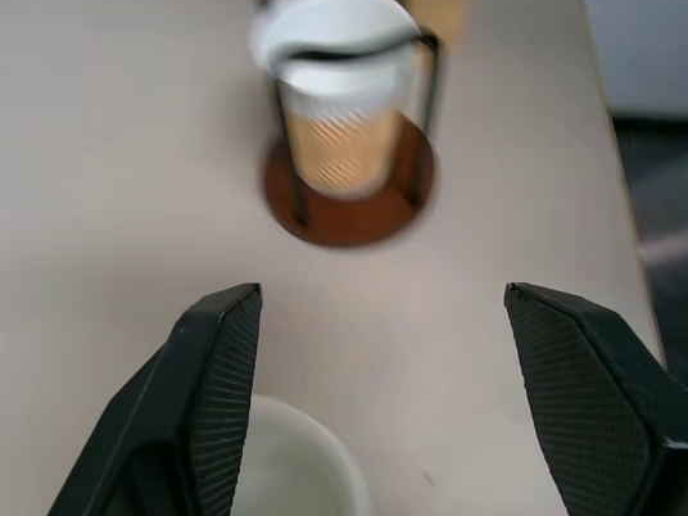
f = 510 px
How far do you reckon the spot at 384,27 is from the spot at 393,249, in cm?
11.6 cm
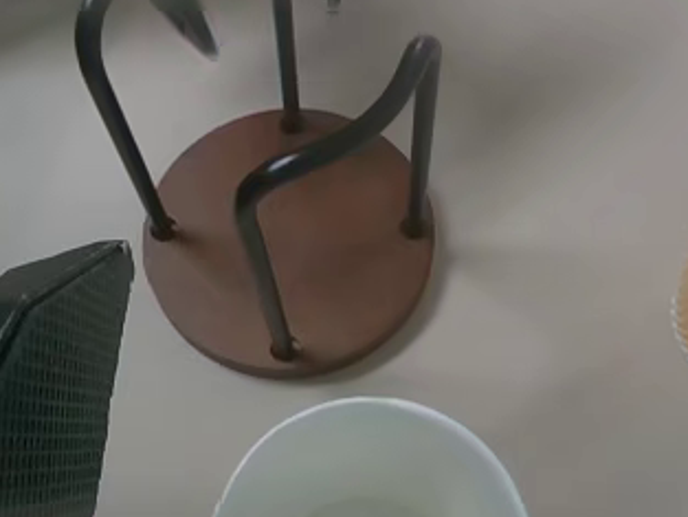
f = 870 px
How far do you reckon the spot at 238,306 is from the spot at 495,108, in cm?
12.8 cm
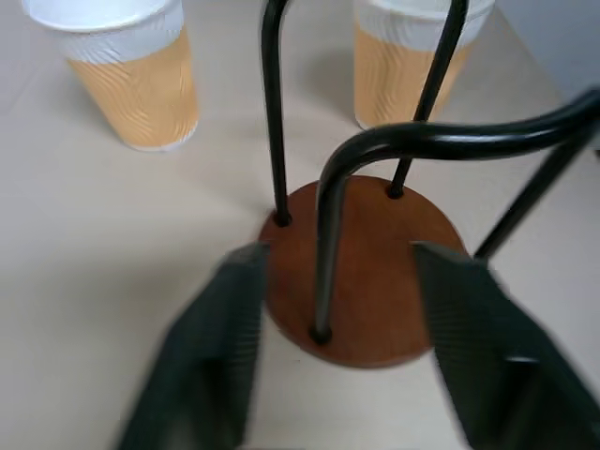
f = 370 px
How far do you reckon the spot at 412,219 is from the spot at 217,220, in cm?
10.8 cm
